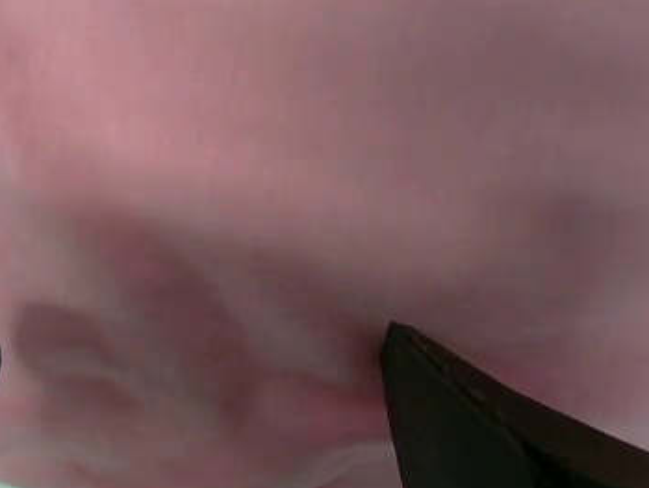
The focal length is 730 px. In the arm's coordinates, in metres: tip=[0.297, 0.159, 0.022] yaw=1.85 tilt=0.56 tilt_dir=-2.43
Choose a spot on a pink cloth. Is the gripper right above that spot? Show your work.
Pink cloth: at (178, 91)
Spot straight below the gripper: (201, 321)
Gap right in the image ≈ -0.004 m
Gap up in the image ≈ 0.049 m
Image right, in the arm's axes = (cos(yaw), sin(yaw)) = (cos(1.85), sin(1.85)) = (-0.276, 0.961)
Image up, in the arm's axes = (-sin(yaw), cos(yaw)) = (-0.961, -0.276)
Move = gap right * image right + gap up * image up = -0.004 * (-0.276, 0.961) + 0.049 * (-0.961, -0.276) = (-0.046, -0.017) m
Goal = tip + move = (0.297, 0.159) + (-0.046, -0.017) = (0.251, 0.142) m
Distance to move = sqrt((-0.046)^2 + (-0.017)^2) = 0.049 m
Lined up (within 0.02 m)? 0.049 >= 0.02, so no
